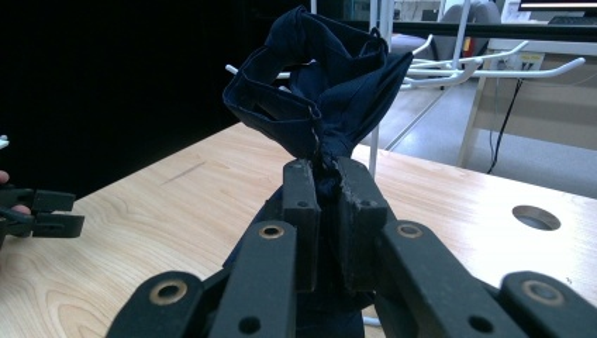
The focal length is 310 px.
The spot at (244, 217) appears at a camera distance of 39.7 centimetres.
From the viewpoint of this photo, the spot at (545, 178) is 159.6 centimetres away.
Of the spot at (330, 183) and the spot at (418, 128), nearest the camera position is the spot at (330, 183).
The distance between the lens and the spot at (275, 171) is 49.5 centimetres.
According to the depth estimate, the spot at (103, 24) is 100.0 centimetres from the camera.
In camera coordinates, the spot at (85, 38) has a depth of 96.8 centimetres.
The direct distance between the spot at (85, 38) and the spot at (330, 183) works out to 118.3 centimetres.
